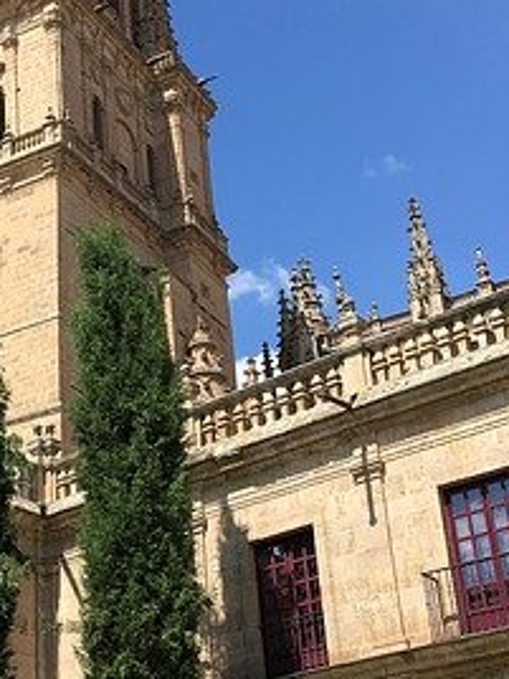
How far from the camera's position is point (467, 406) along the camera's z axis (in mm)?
18286

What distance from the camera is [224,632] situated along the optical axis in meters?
19.4

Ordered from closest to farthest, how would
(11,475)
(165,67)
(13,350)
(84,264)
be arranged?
(11,475) → (84,264) → (13,350) → (165,67)

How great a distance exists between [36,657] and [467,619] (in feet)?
24.1

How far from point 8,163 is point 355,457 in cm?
1441

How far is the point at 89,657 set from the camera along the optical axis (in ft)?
55.1

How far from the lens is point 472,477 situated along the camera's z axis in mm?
17976

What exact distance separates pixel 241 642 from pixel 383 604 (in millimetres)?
2389

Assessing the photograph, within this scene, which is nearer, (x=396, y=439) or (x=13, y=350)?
(x=396, y=439)

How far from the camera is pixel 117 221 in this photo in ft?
104

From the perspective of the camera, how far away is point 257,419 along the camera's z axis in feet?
66.8

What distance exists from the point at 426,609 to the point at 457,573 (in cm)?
63

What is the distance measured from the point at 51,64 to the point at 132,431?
51.4ft

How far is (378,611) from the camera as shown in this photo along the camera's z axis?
18.1m

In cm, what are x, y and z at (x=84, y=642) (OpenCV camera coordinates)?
(-223, 397, 1697)

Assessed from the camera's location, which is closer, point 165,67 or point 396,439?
point 396,439

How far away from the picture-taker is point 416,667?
677 inches

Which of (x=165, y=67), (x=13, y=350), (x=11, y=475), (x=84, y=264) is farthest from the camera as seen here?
(x=165, y=67)

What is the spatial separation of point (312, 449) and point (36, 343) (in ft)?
33.4

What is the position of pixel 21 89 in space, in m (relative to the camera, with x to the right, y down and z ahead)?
(-5.67, -6.08, 31.36)

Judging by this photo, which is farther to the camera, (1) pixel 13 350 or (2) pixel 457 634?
(1) pixel 13 350

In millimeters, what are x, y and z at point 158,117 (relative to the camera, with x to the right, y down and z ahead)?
(-2702, -6208, 36394)

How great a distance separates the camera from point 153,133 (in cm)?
3613
